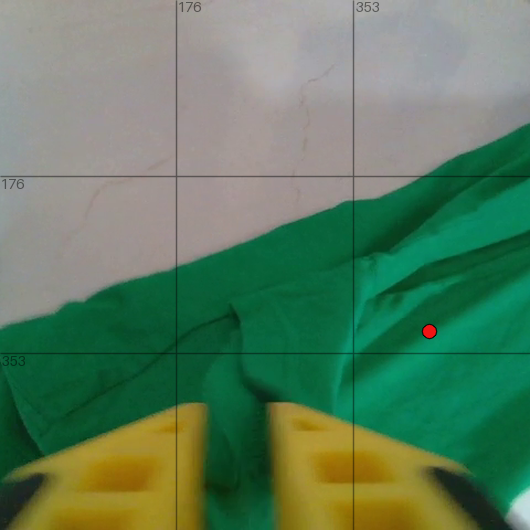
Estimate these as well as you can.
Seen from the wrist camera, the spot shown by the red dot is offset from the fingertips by 13 centimetres right.
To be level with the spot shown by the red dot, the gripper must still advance 17 centimetres.
